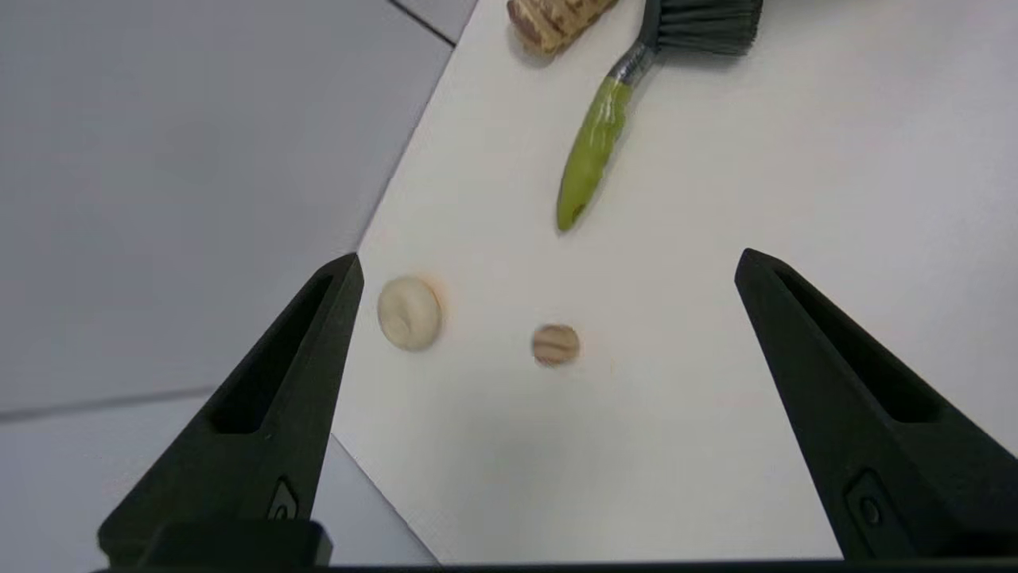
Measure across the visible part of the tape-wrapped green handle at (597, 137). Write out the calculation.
Actual span: about 11.5 cm
Edge pixels: (558, 228), (621, 82)
Apparent span = sqrt((621 - 558)^2 + (228 - 82)^2) = 159 px
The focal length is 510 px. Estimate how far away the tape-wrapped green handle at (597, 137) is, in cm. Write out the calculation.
Distance = focal length * actual span / apparent span = 510 * 11.5 / 159 = 36.9 cm
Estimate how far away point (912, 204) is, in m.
0.30
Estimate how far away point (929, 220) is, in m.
0.30
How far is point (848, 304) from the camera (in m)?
0.32
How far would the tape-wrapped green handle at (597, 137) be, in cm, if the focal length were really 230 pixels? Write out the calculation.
Distance = focal length * actual span / apparent span = 230 * 11.5 / 159 = 16.6 cm
